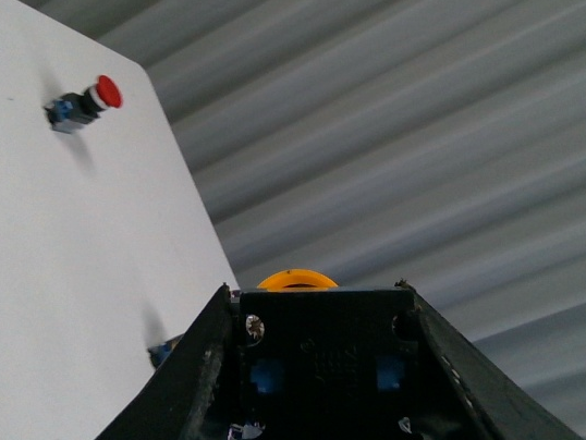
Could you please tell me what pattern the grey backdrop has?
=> Parallel ridges or folds
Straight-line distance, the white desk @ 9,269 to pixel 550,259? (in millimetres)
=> about 948mm
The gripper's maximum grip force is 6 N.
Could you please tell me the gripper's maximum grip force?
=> 6 N
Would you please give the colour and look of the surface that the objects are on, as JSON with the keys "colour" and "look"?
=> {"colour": "white", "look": "smooth and plain"}
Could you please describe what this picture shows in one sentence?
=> A black gripper reaches over a white surface holding a red push button with a blue and black base, with a rounded orange-yellow object partly hidden behind the gripper and a grey ridged backdrop beyond.
